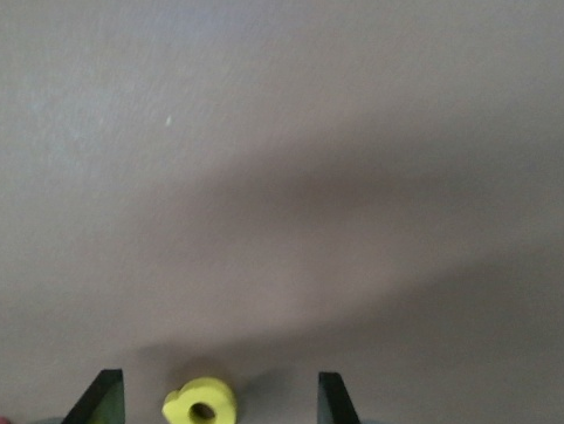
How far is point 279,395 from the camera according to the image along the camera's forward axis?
177mm

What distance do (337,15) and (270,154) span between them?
0.052 m

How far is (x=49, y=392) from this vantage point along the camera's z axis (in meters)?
0.175

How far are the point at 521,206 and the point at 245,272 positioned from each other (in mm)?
103

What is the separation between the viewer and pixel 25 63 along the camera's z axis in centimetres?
15.7

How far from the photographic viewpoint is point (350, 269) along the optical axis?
0.170 metres

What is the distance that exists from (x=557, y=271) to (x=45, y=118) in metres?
0.196

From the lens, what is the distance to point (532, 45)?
160 millimetres

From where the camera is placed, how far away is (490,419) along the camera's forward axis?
0.181 m

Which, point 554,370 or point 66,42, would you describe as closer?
point 66,42

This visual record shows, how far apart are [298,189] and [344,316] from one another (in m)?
0.052

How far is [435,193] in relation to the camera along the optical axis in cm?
16.7

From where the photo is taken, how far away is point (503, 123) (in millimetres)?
163

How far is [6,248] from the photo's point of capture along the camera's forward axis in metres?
0.166

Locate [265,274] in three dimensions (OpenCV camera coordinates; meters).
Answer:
(-0.007, 0.024, 0.170)

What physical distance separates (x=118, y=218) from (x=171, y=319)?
4.3cm

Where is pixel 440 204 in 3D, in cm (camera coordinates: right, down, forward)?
(5.7, -0.3, 16.7)

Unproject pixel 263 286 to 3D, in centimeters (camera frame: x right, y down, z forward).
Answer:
(-0.7, 2.8, 17.0)

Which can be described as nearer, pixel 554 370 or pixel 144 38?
pixel 144 38
